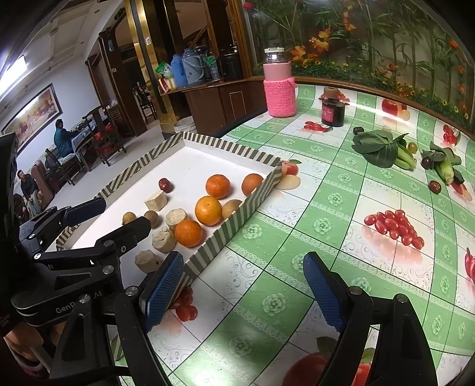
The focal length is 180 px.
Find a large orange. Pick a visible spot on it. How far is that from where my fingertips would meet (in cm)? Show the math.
Where the fingertips would meet: at (244, 254), depth ≈ 12.9 cm
Large orange: at (208, 209), depth ≈ 20.0 cm
Ahead = object depth - fingertip depth = 20.0 - 12.9 = 7.1 cm
Right of the fingertips ≈ -3.9 cm
Down from the fingertips ≈ -3.1 cm
Distance = √(ahead² + right² + down²) = √(7.1² + (-3.9)² + (-3.1)²) = 8.7 cm
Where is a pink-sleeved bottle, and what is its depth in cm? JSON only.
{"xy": [279, 83], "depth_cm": 35.4}
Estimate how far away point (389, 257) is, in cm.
14.7
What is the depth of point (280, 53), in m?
0.313
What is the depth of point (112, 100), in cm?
274.9
